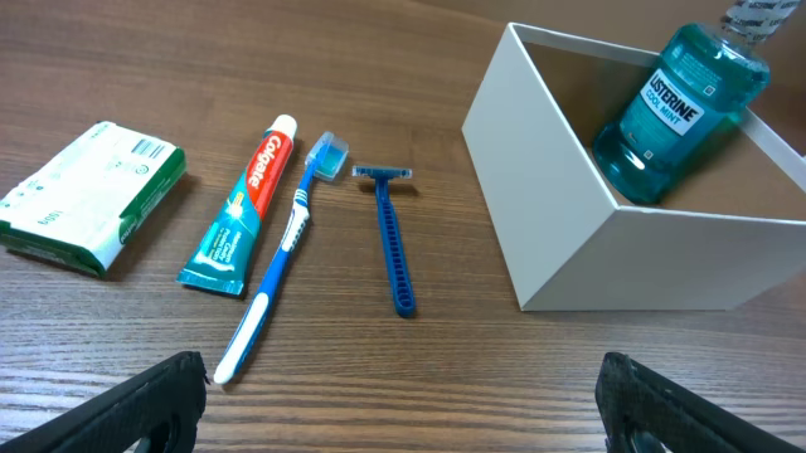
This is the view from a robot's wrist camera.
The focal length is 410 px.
### How far left or right of the fingertips is the blue razor near <382, 174>? Give it in m. Number only. Positive means right.
-0.016

### Determine whether the gripper is lined up with the blue toothbrush near <329, 152> to a tolerance of 0.032 m.
No

### How far off is the toothpaste tube near <214, 272> from the hand's fingertips? Give it in m. Number only.
0.163

### What is the projected distance from the fingertips to the blue toothbrush near <329, 152> along the approach direction? Give it in m. Number only.
0.223

### How far ahead of the fingertips is the blue razor near <382, 174>, measured along the gripper's pointing direction? Give it in m. Number only.
0.210

